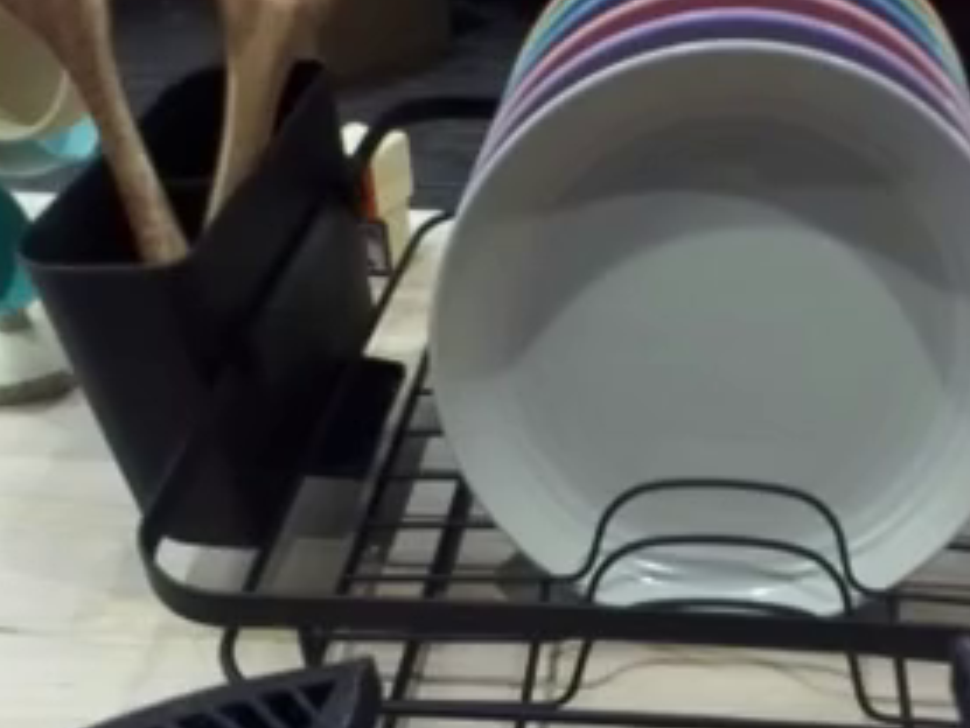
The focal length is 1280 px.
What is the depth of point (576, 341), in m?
0.387
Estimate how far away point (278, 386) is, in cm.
39.4
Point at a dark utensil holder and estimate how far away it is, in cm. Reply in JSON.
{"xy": [239, 397], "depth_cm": 36.8}
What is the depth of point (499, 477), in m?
0.393
